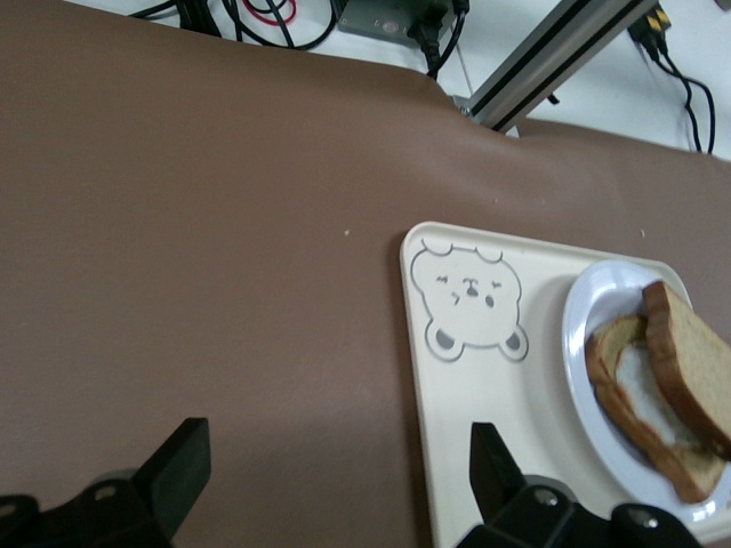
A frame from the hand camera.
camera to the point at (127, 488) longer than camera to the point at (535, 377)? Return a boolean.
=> false
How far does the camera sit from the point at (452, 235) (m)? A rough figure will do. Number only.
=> 0.38
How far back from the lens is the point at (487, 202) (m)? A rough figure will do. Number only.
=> 0.42
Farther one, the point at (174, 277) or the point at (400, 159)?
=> point at (400, 159)
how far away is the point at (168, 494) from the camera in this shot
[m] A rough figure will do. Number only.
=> 0.12
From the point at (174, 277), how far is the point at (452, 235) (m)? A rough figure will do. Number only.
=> 0.23
